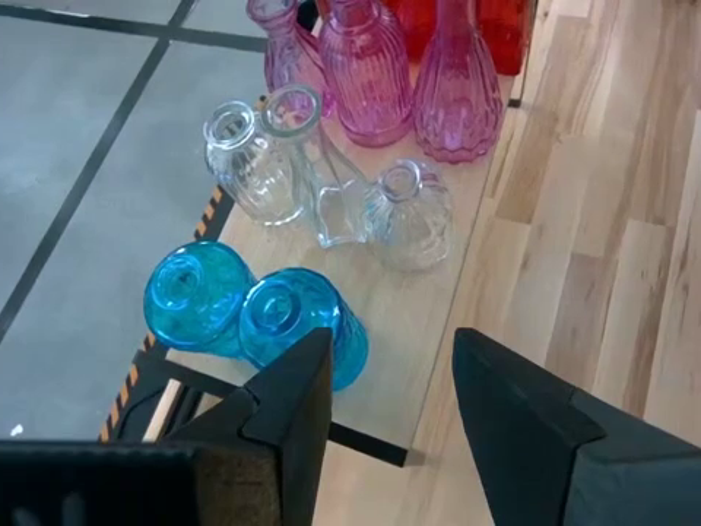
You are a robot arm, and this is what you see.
What depth does the camera see the spot at (389,301) at in centimetres?
34.1
Quick sanity check: the spot at (88,28) more than 420 cm out from the camera? Return a boolean.
False
How far from the camera would you say the spot at (48,145) is in centimetres?
193.9
Which of the spot at (209,392) or the spot at (384,145) is the shorter distance from the camera?
spot at (209,392)
Can you tell how far the spot at (676,252) is from the camera in centimetres?
45.0
